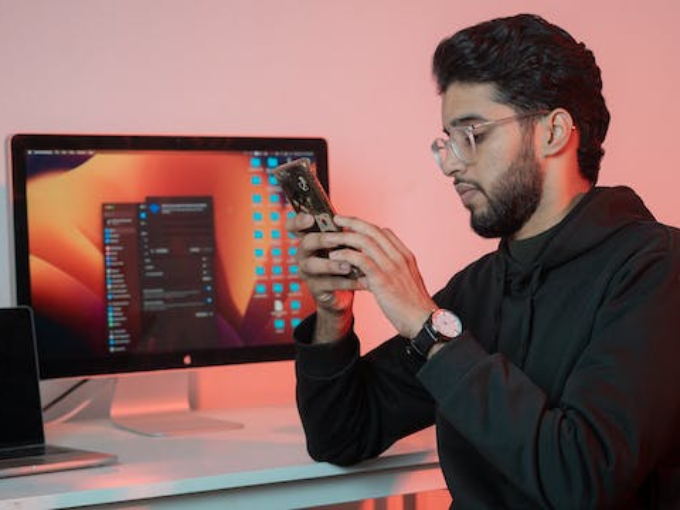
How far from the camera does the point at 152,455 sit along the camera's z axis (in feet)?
5.85

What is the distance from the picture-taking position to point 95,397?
225cm

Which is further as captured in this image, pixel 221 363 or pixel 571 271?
pixel 221 363

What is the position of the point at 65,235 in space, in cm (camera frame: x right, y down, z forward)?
(-47, -3, 197)

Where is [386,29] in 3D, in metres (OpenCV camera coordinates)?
(0.10, -0.49, 2.49)

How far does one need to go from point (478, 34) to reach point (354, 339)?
49 cm

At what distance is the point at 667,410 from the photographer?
1299 mm

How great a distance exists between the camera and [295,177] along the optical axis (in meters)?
1.59

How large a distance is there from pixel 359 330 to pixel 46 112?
81cm

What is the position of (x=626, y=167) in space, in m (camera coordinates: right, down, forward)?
(0.69, -0.21, 2.73)

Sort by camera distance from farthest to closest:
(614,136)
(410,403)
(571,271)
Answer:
(614,136) → (410,403) → (571,271)

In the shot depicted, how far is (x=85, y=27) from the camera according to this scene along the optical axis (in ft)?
7.21

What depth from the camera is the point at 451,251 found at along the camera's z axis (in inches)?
101

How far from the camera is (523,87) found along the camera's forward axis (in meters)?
1.52

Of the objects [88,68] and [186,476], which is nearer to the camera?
[186,476]

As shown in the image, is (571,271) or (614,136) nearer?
(571,271)

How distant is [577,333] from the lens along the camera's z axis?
4.68 ft

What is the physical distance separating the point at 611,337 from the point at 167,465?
72 cm

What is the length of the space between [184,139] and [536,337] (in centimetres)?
83

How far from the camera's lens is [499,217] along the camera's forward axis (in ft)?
5.07

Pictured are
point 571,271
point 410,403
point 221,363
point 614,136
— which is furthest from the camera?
point 614,136

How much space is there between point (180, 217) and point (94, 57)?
399mm

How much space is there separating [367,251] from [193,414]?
78cm
